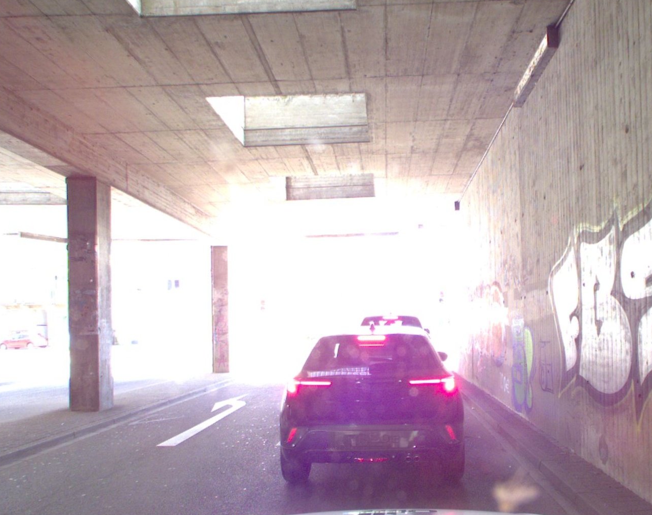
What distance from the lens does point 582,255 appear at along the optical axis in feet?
15.8

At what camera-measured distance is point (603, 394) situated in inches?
166

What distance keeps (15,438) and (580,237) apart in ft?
24.6

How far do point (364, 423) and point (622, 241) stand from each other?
108 inches

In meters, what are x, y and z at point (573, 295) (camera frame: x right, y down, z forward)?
(2.72, 0.40, 5.03)

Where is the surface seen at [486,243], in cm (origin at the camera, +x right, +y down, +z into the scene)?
(333, -29, 983)

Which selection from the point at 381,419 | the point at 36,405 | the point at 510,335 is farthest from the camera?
the point at 36,405

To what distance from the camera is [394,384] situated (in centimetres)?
437

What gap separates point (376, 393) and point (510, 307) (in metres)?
4.43

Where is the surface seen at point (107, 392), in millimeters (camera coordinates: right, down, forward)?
(-3832, 2425, 9164)

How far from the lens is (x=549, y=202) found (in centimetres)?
595

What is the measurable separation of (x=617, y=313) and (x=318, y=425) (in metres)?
2.90

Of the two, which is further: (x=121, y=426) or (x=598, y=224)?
(x=121, y=426)

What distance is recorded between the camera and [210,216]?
49.4 feet

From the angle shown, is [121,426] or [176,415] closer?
[121,426]

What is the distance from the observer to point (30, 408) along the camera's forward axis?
33.7 feet

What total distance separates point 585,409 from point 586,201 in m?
2.13

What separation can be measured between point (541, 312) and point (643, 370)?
2640 millimetres

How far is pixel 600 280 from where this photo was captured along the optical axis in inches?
172

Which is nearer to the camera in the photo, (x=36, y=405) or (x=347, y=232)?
(x=36, y=405)

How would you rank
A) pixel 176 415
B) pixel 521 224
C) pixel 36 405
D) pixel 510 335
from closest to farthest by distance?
pixel 521 224 → pixel 510 335 → pixel 176 415 → pixel 36 405

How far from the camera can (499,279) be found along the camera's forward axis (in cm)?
858

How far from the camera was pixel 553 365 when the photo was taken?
5618mm
